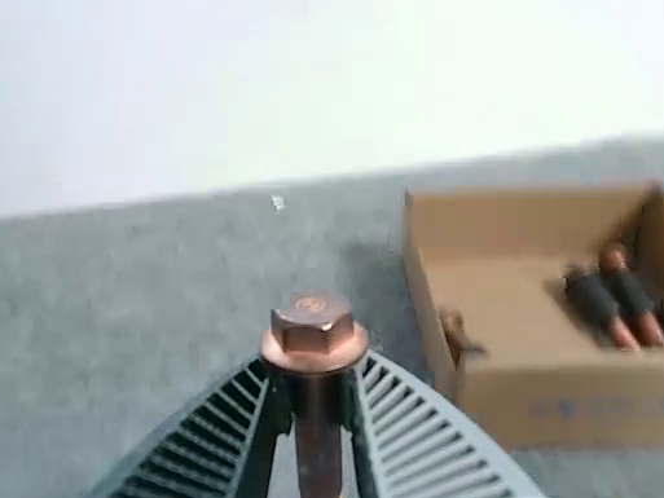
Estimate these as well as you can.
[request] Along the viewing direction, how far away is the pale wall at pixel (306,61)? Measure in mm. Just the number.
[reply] 438
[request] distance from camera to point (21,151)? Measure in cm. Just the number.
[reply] 42.8
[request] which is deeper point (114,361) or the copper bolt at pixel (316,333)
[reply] point (114,361)
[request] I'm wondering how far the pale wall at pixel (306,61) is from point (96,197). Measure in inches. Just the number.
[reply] 7.6
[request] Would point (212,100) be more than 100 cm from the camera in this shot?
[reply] no
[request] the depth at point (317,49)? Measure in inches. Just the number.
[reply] 17.2
